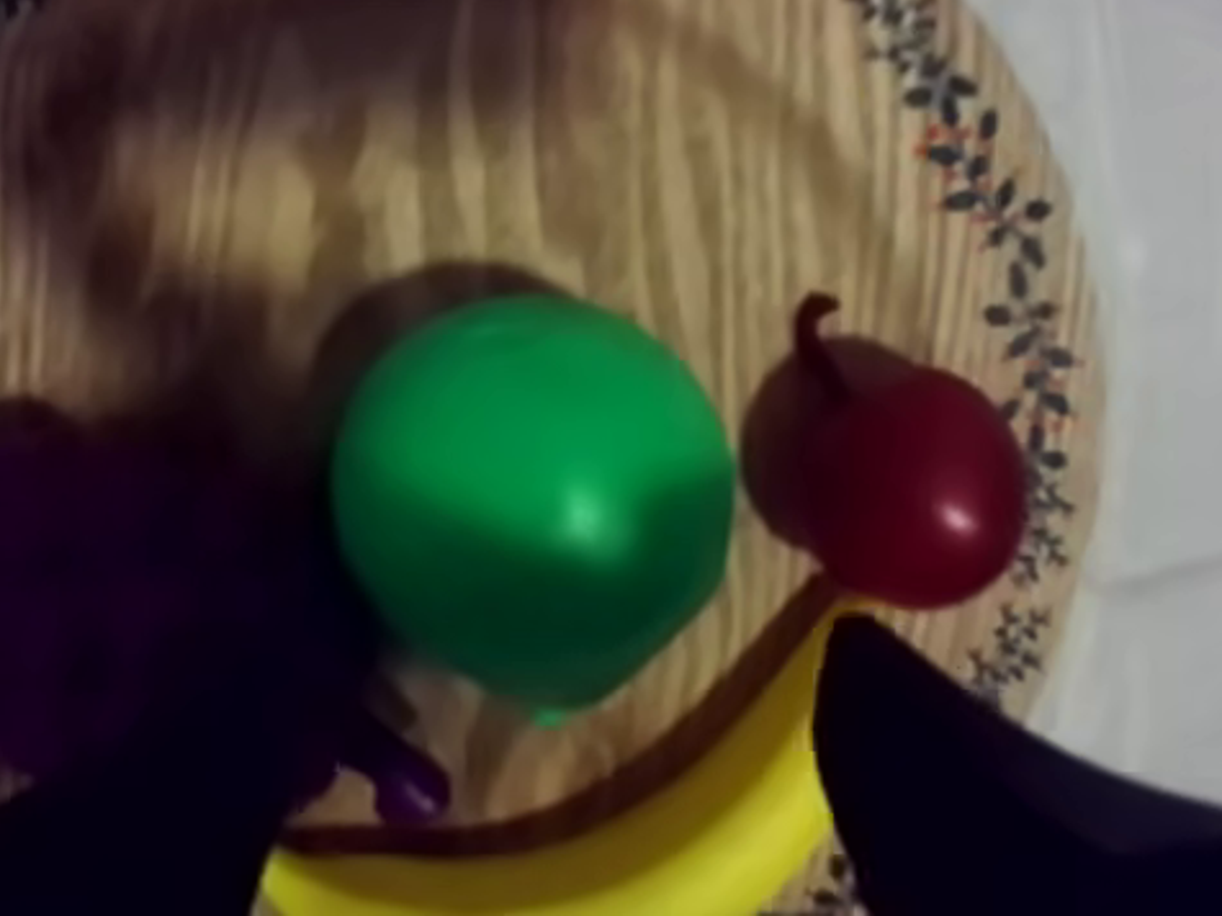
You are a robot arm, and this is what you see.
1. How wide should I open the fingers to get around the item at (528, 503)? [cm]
approximately 6.6 cm
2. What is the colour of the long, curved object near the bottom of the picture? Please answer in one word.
Yellow
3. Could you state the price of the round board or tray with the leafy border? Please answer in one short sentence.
The price cannot be determined from the photo.
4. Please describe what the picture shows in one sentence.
The picture shows a rounded green object, a red object with a curved stem, a curved yellow object and some dark purple items on a round wood-patterned surface with a leafy border, with dark gripper fingers visible at the lower edges.
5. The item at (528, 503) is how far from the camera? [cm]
approximately 14.7 cm
